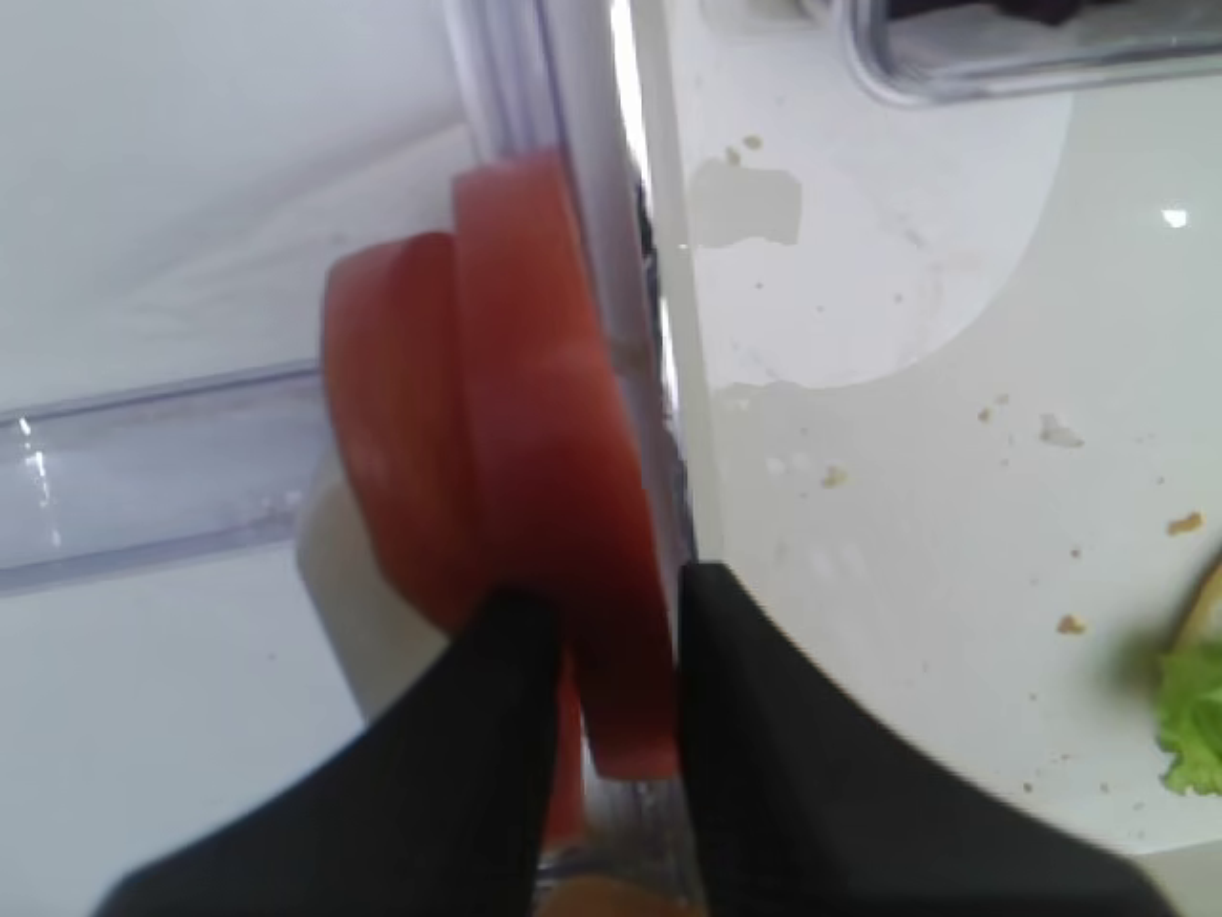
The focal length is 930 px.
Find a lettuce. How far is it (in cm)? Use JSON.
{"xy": [1190, 696], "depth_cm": 18.7}
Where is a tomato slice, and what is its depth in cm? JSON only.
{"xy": [558, 463], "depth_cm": 9.8}
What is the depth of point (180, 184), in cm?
15.0
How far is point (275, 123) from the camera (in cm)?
14.8
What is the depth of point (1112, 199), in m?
0.163
